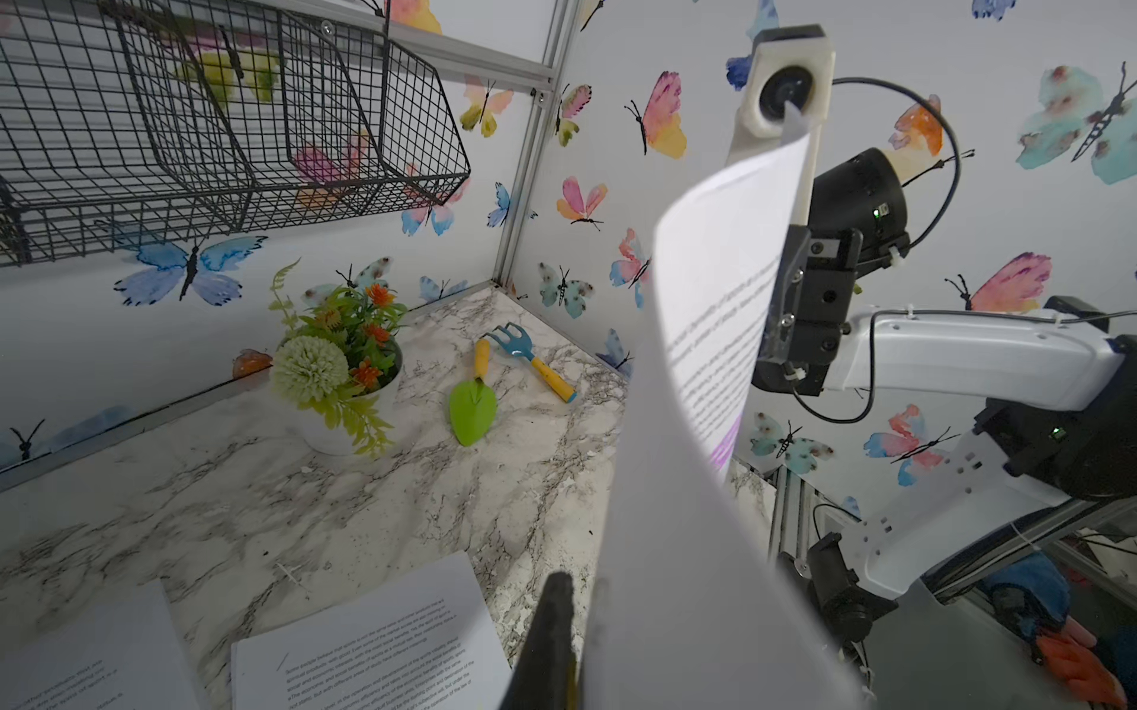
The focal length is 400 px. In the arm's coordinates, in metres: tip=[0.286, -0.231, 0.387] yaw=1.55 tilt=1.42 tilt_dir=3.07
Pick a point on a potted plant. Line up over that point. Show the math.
Potted plant: pixel (337, 361)
Going straight down, the gripper lands at: (574, 587)
Offset right in the image: about -0.180 m
Offset up in the image: about 0.273 m
Image right, in the arm's axes = (cos(yaw), sin(yaw)) = (cos(1.55), sin(1.55)) = (0.021, 1.000)
Image up, in the arm's axes = (-sin(yaw), cos(yaw)) = (-1.000, 0.021)
Move = offset right * image right + offset up * image up = -0.180 * (0.021, 1.000) + 0.273 * (-1.000, 0.021) = (-0.277, -0.174) m
Goal = tip + move = (0.286, -0.231) + (-0.277, -0.174) = (0.009, -0.405) m
Length of the move = sqrt((-0.277)^2 + (-0.174)^2) = 0.327 m
Lined up before the move (within 0.02 m)? 0.327 >= 0.02, so no
